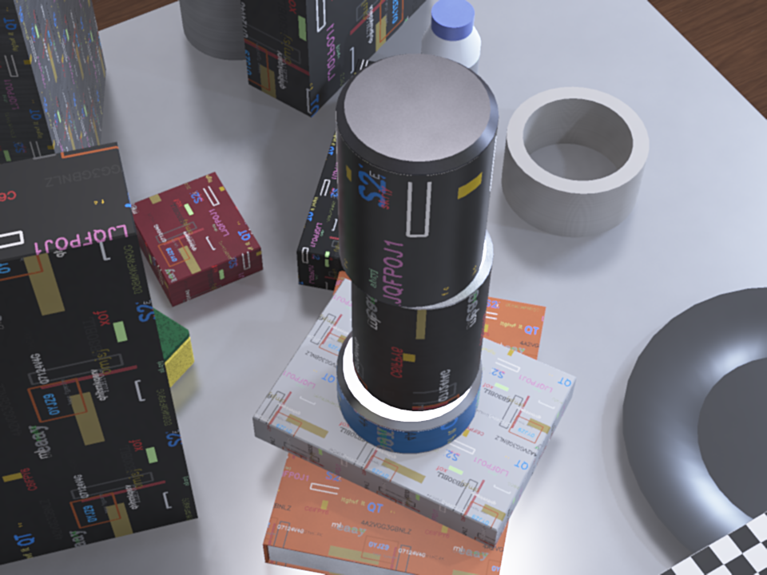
[request] I want to know how far the box at column 195, row 239 is from the camera. Answer in centimetres. Spell it out.
[reply] Ninety-four centimetres
[request] Determine whether point column 492, row 233 is located at a distance greater than 160 centimetres from the camera. (Y/N)
[reply] N
[request] Does the can at column 414, row 177 fall at a range of less than 30 centimetres from the camera? (Y/N)
[reply] N
